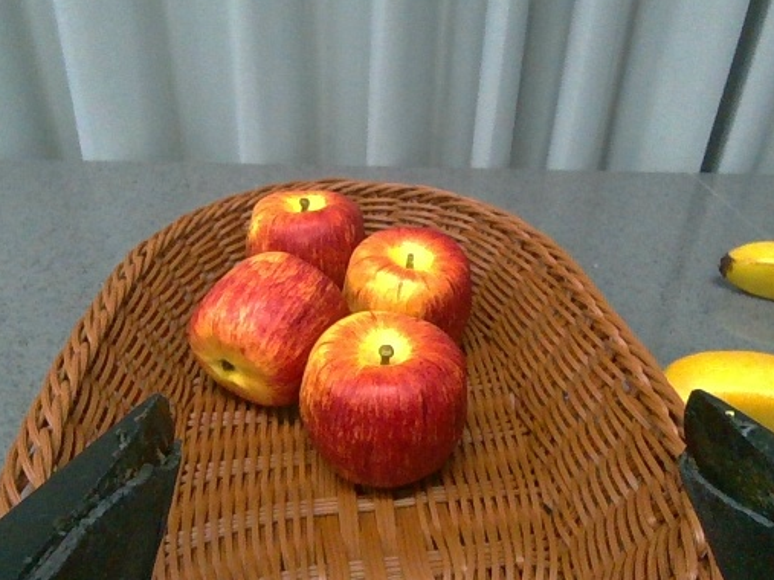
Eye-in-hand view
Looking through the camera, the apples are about 226 mm away.
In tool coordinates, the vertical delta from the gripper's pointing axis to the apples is 85 mm down.
